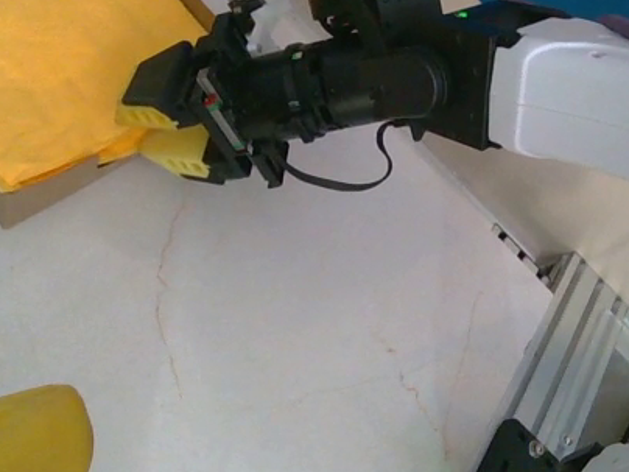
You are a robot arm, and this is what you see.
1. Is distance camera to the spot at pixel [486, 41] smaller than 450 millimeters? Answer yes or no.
Yes
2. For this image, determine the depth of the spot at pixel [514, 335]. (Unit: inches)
About 22.7 inches from the camera.
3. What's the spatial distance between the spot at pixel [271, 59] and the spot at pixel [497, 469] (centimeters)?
About 37.8 centimeters, straight-line.
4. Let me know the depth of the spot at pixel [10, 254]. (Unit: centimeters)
Roughly 42.7 centimeters from the viewpoint.
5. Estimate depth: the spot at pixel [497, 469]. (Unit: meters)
Roughly 0.511 meters.
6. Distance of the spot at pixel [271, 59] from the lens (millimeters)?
368 millimeters or so.
